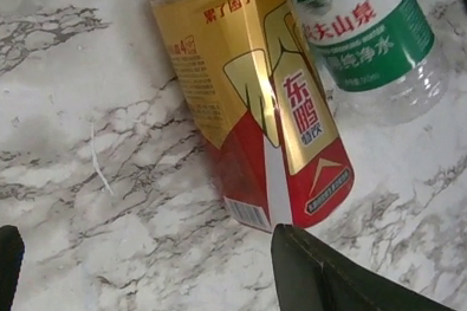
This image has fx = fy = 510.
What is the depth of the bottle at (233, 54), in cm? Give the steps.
Actual span ≈ 6.2 cm
Edges: (177, 75), (298, 30)
Apparent span = sqrt((298 - 177)^2 + (75 - 30)^2) = 129 px
Depth = focal length * actual span / apparent span = 510 * 6.2 / 129 = 24.5 cm
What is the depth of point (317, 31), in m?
0.285
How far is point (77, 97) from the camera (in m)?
0.256
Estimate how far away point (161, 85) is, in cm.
28.3
